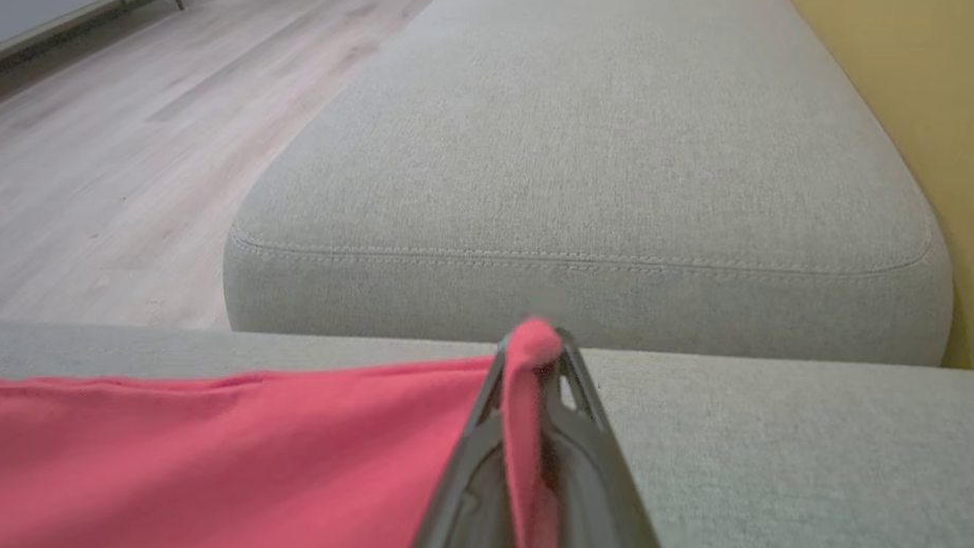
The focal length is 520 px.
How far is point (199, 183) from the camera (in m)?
1.149
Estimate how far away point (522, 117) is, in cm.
43.1
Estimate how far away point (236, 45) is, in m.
1.873
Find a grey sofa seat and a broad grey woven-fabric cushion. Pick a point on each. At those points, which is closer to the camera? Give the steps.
Grey sofa seat: at (888, 502), depth ≈ 17.6 cm
Broad grey woven-fabric cushion: at (602, 161), depth ≈ 38.1 cm
Depths: 17.6 < 38.1
Answer: grey sofa seat
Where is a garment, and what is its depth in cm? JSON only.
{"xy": [94, 507], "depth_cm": 17.6}
